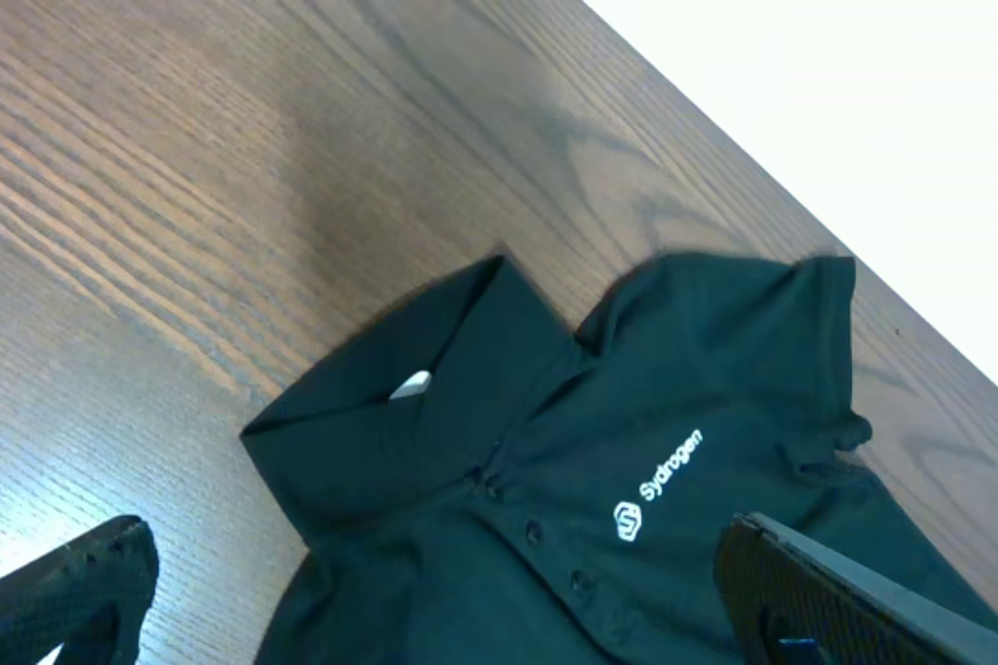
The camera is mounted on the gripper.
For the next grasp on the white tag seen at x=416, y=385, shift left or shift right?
Left, I think.
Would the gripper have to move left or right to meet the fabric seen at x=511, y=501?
Right, I think.
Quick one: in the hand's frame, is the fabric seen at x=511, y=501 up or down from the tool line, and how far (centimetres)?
The gripper should go 17.6 centimetres down.
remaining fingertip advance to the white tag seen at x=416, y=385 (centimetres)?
Still 23.1 centimetres.
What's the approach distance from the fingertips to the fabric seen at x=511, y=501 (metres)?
Approximately 0.208 metres.
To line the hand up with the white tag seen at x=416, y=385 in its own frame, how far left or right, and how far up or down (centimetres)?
Shift 1.3 centimetres left and 10.9 centimetres down.
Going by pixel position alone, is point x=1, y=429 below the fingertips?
No.
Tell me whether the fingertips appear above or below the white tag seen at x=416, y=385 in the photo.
The fingertips appear below the white tag seen at x=416, y=385 in the photo.
